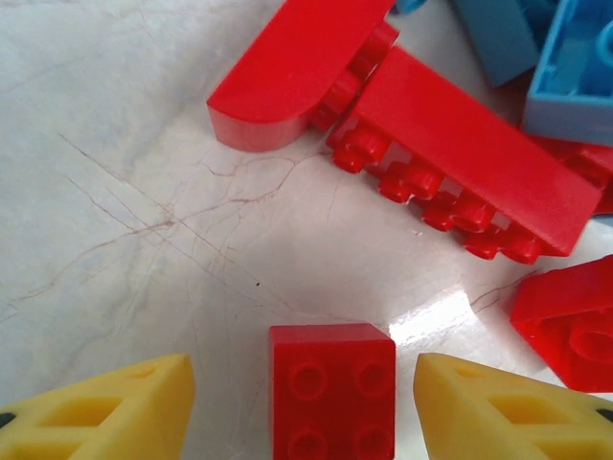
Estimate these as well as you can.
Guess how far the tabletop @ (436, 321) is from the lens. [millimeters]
118 millimeters
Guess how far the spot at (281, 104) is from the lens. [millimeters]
80 millimeters
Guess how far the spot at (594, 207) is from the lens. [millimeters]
91 millimeters
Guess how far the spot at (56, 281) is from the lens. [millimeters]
102 millimeters
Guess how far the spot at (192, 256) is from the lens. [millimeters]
107 millimeters
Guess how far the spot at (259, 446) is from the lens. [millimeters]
109 millimeters
